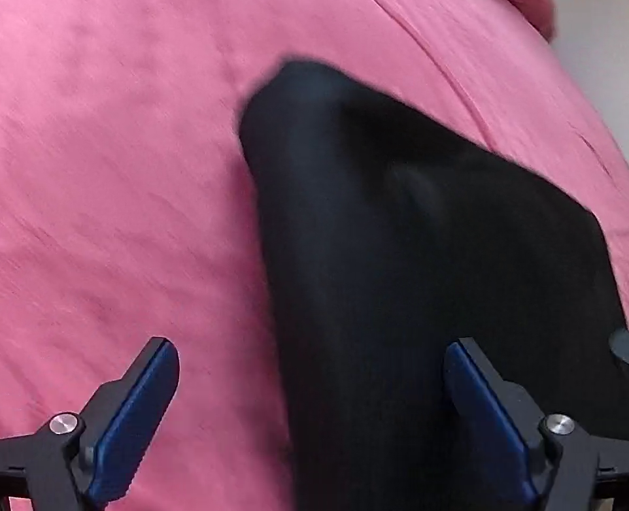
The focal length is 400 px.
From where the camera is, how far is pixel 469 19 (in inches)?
22.63

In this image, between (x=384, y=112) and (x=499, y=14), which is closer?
(x=384, y=112)

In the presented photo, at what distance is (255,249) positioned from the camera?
0.570 feet

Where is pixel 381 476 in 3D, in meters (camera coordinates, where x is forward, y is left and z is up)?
(0.107, -0.020, -0.067)

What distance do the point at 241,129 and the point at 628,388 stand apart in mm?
293

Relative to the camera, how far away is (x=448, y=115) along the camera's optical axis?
0.33 meters

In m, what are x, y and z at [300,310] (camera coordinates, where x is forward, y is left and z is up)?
(0.124, 0.004, -0.017)

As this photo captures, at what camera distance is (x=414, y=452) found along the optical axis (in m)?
0.11

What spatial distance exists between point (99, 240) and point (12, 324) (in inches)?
1.87

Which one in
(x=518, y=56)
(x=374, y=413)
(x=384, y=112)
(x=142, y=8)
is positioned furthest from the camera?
(x=518, y=56)

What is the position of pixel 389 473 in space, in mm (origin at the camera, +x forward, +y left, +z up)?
(108, -23, -66)

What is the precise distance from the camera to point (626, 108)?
1.38 meters

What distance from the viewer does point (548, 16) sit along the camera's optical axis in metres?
1.17

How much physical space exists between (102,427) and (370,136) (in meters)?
0.14

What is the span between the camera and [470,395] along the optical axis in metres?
0.10

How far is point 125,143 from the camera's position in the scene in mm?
158

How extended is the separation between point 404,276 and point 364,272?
17 millimetres

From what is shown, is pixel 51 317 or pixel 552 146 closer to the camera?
pixel 51 317

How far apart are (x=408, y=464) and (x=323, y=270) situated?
2.65 inches

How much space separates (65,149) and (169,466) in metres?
0.13

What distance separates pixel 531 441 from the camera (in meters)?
0.07

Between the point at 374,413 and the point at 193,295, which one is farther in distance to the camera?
the point at 193,295

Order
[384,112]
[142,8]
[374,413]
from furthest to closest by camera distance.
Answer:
[142,8], [384,112], [374,413]
